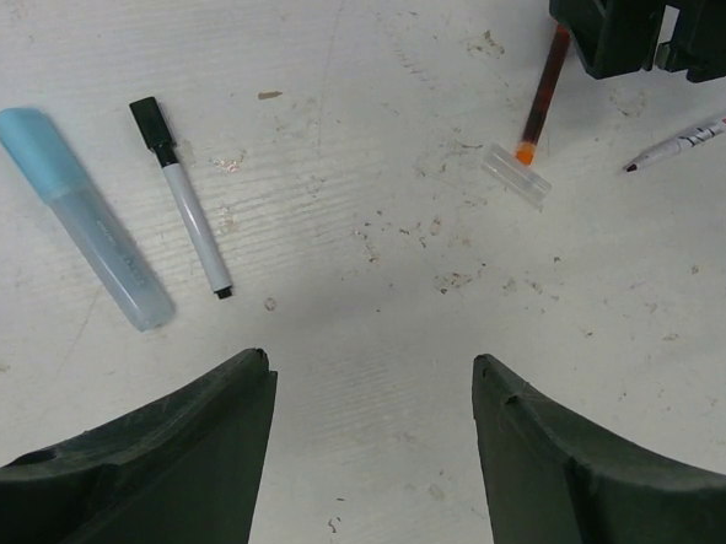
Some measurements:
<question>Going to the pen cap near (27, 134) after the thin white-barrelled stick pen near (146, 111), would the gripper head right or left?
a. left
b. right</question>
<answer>a.</answer>
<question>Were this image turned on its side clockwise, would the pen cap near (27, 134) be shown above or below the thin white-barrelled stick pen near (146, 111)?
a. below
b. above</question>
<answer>b.</answer>
